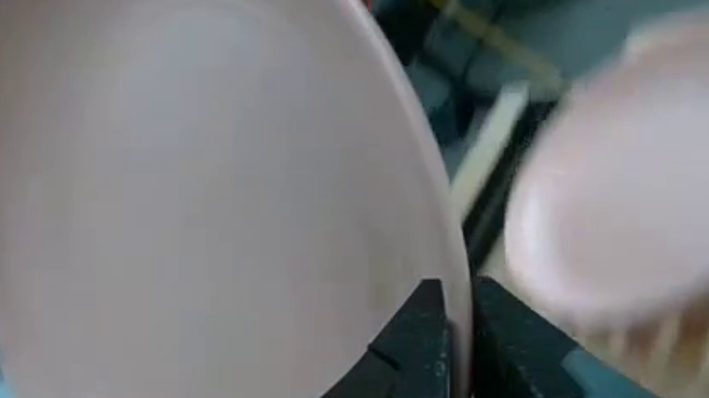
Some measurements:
Need depth of the surface at <569, 221> from the camera. I need it in cm.
33.7
Of the surface at <492, 12> and the surface at <670, 364>, which has the smaller depth?
surface at <670, 364>
Of the surface at <145, 266> and the surface at <448, 322>, is the latter farther from the camera?
No
Is the surface at <565, 354> less than 3 cm away from where the picture was taken?
No
Depth of the surface at <56, 383> from the viewer? I need it in cm.
17.9
